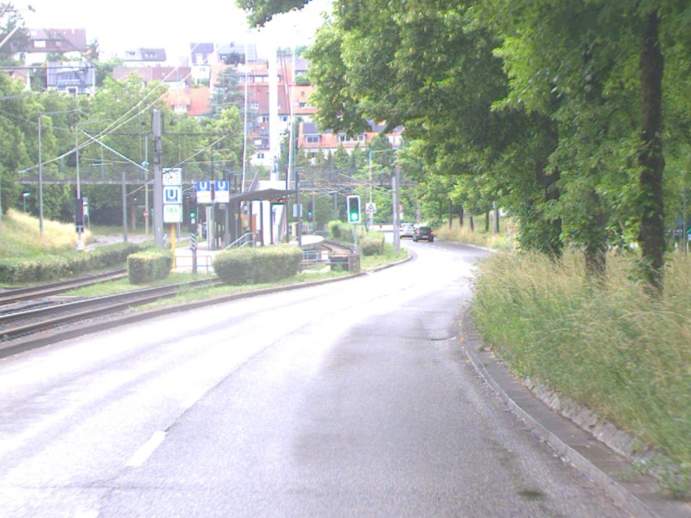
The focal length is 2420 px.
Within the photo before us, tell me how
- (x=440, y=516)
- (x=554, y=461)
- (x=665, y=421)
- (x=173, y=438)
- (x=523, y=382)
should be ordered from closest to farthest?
(x=440, y=516) < (x=665, y=421) < (x=554, y=461) < (x=173, y=438) < (x=523, y=382)

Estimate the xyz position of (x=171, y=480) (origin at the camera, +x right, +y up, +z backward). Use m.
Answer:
(-1.16, -1.48, -16.20)

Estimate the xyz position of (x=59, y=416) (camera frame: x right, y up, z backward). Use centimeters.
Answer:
(-262, -144, -2215)

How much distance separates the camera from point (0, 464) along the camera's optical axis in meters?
17.4

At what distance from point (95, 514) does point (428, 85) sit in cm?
2879

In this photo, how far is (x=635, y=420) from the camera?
17.9 m

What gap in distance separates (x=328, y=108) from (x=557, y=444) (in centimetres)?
3520

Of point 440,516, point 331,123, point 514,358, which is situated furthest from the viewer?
point 331,123

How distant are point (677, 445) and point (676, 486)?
0.80 metres

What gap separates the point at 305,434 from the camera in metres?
20.6

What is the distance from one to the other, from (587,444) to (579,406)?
2.79 metres

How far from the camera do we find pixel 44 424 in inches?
830

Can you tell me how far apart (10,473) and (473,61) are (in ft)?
82.0

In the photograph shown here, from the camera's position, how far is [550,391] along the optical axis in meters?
25.3

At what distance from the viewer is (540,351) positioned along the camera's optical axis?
28.6 metres

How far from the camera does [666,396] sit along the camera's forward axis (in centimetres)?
1671

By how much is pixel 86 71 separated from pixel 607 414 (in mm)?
33418

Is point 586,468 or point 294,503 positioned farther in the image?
point 586,468

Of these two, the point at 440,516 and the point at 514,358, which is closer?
the point at 440,516

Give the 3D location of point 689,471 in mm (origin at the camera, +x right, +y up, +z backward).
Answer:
(2097, -1284, -14698)

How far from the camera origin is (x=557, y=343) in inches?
1056

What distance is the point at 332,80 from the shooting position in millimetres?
53784

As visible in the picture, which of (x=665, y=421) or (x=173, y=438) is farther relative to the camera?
(x=173, y=438)
